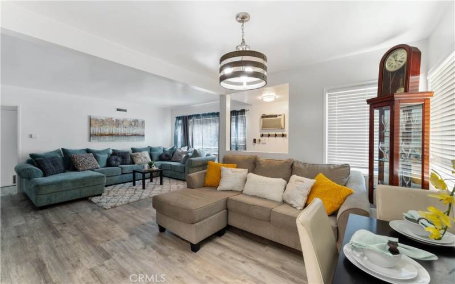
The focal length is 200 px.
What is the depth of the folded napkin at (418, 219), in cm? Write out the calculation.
Edges: (404, 212), (433, 226)
Real span: about 19.3 cm
Span in the image = sqrt((433 - 404)^2 + (226 - 212)^2) = 32 px
Distance from the camera = focal length * real span / span in the image = 200 * 19.3 / 32 = 120.6 cm
